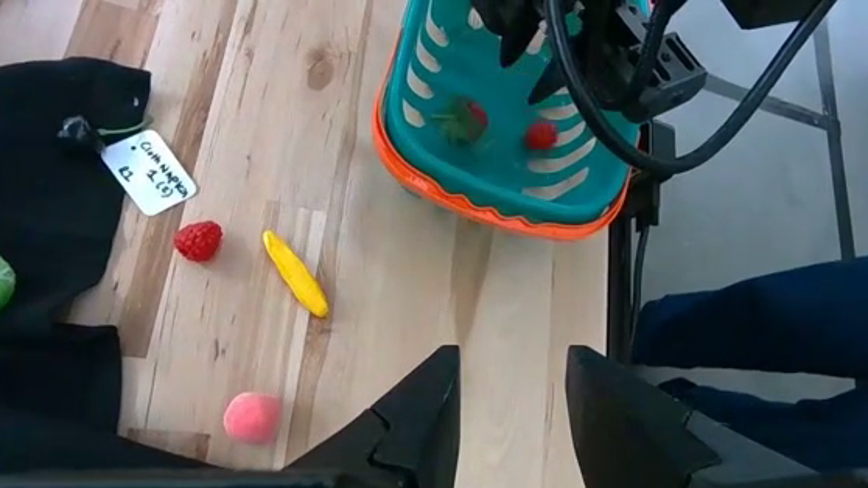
(1) Tell me how to nudge the arm so it's aiming right at the pink ball located at (252, 409). (in m) Leave out the unit. Count right and down as positive.
Solution: [-0.143, 0.116]
(2) So is the red strawberry located at (198, 238) left of the fingers, or right of them?
Solution: left
(3) how far do my fingers have to go to hit the white tag, each way
(in m) Leave out the unit. Count right and down and forward as positive.
Solution: [-0.217, -0.010, 0.226]
(4) How far in the gripper's pointing direction does the pink ball located at (252, 409) lie beyond the fingertips (m)? Leave out the unit.
Solution: 0.158
(5) How close are the fingertips to the lime-green ball located at (3, 278), distance-wise (m)? Leave out the unit.
Solution: 0.303
(6) Would the hand remain short of the red strawberry located at (198, 238) following a 0.15 metres forward move along its axis? True or false?
Solution: True
